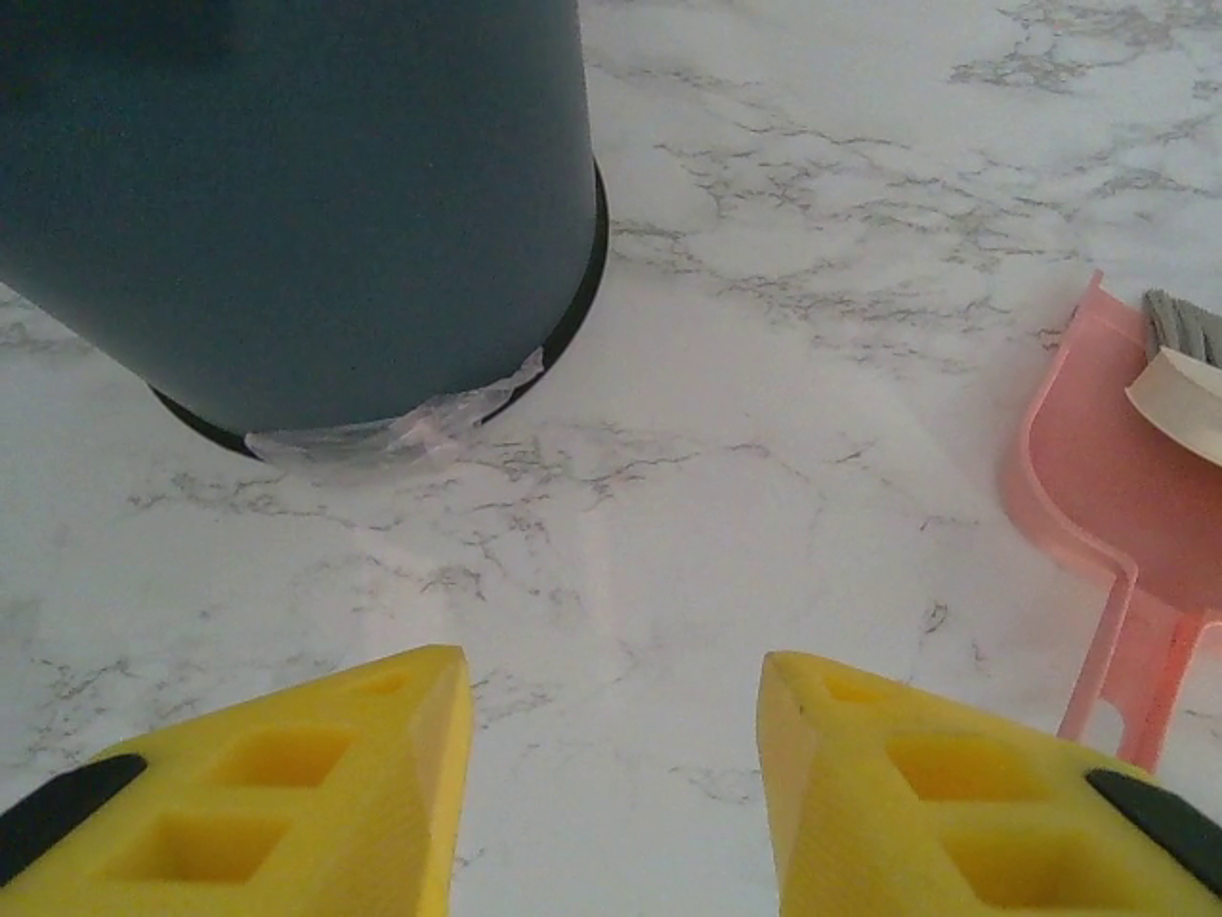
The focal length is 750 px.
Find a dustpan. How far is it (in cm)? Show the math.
Pixel: (1098, 459)
Endpoints: (1072, 317), (1168, 726)
Size in pixels = √((1168 − 1072)² + (726 − 317)²) = 420 px
Real size ≈ 16.5 cm
Depth = focal length × real size ÷ size in pixels = 750 × 16.5 ÷ 420 = 29.5 cm
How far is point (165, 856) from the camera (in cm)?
5.5
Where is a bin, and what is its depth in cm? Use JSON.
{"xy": [306, 191], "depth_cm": 17.1}
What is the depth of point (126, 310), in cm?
20.1
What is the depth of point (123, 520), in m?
0.316
